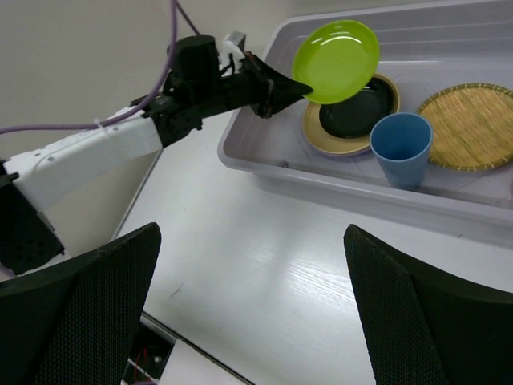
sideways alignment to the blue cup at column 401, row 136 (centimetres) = right 22.8
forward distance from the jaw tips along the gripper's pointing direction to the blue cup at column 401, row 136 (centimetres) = 31.3
